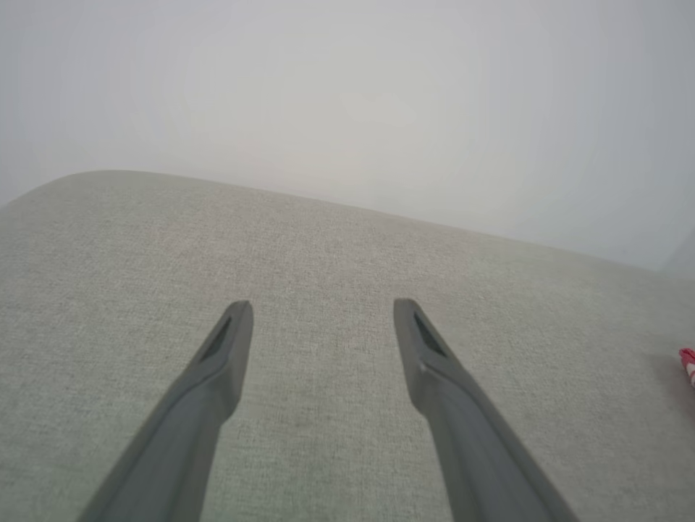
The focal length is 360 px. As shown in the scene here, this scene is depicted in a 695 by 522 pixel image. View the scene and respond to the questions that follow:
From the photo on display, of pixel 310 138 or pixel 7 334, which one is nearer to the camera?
pixel 7 334

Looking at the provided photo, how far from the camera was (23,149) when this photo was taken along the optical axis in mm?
517

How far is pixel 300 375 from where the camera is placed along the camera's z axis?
0.201 metres

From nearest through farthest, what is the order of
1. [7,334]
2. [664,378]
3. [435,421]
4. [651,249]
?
[435,421] → [7,334] → [664,378] → [651,249]

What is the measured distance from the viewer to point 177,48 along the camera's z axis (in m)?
0.451

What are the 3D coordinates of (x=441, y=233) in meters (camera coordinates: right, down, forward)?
(0.095, -0.029, 0.361)

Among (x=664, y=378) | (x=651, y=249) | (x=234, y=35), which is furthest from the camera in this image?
(x=651, y=249)

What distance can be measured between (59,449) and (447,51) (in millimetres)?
556

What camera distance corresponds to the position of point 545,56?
0.477 meters

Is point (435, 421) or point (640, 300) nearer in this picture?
point (435, 421)

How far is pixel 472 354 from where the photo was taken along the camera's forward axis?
0.766 ft

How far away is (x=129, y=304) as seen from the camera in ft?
0.718

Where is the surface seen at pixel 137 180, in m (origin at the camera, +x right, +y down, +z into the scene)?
(-0.221, -0.085, 0.352)

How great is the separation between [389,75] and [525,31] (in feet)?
0.603

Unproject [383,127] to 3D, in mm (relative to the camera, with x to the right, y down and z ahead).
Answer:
(53, -203, 525)

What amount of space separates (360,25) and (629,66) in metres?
0.386

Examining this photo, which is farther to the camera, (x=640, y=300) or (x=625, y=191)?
(x=625, y=191)

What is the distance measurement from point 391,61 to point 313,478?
49.3 cm

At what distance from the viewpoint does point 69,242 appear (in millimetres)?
256

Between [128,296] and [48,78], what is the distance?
1.552 ft

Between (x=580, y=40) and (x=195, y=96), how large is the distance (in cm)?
53.9

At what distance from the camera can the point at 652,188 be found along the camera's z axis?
0.607 metres

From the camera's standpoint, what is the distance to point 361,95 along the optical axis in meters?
0.498
